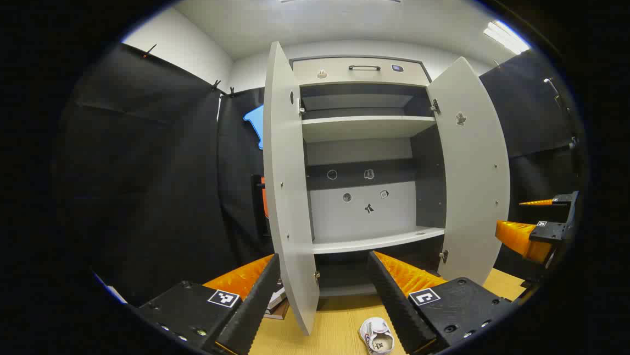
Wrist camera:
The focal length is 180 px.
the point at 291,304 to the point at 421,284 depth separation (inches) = 5.6
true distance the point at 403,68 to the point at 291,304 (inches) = 32.1
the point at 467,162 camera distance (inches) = 13.2
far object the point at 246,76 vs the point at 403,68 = point at 246,76
